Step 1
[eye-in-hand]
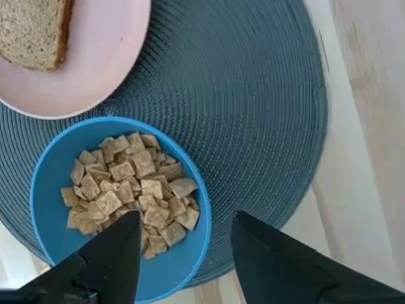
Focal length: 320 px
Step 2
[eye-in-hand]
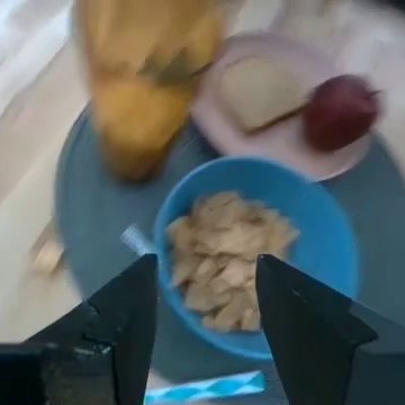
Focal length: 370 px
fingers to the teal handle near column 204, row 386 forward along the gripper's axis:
12 centimetres
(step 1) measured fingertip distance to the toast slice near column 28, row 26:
27 centimetres
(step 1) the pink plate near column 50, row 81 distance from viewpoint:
31 centimetres
